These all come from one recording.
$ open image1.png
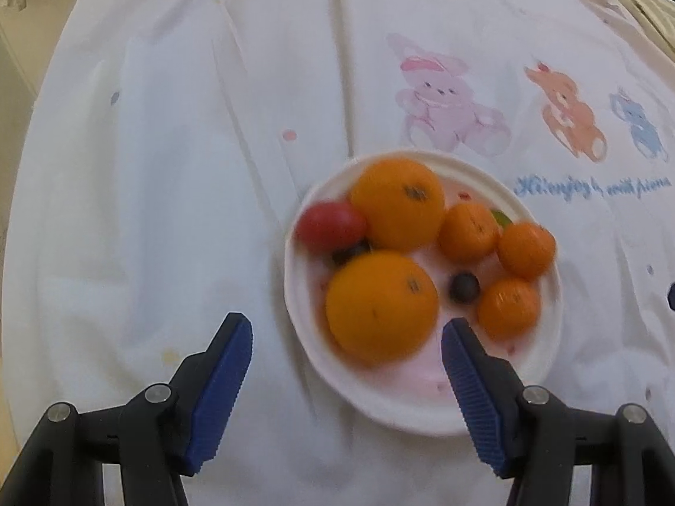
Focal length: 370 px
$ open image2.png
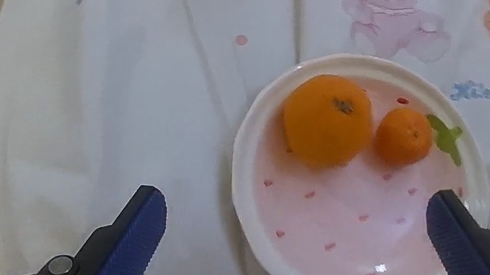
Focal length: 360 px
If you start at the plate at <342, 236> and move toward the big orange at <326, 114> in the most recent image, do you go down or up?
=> Up
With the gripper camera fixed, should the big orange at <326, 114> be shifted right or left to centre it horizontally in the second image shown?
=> Left
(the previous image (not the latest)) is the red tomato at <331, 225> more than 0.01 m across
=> Yes
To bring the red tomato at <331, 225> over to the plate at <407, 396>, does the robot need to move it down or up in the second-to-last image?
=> Down
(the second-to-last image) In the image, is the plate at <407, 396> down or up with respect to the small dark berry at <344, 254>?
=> Down
